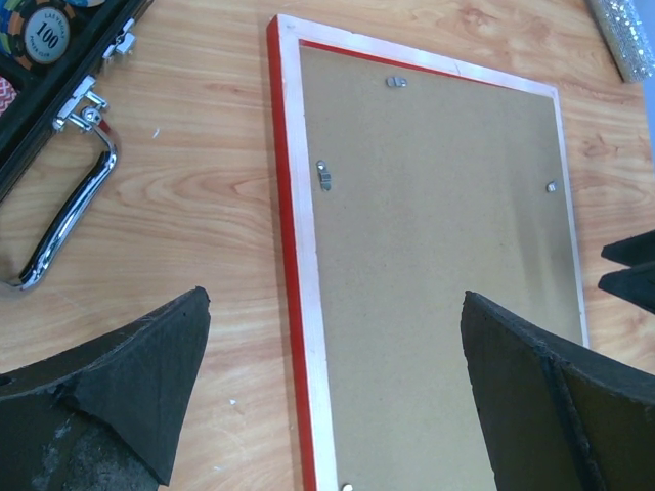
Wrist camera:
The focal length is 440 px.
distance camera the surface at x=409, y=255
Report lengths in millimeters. 366 millimeters
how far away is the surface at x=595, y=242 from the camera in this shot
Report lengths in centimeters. 52.0 centimeters
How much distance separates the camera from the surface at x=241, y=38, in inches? 12.3 inches
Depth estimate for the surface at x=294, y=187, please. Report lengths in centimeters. 30.1 centimeters
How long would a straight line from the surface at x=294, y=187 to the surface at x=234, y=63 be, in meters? 0.096 meters
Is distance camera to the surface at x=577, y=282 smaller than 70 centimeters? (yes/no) yes
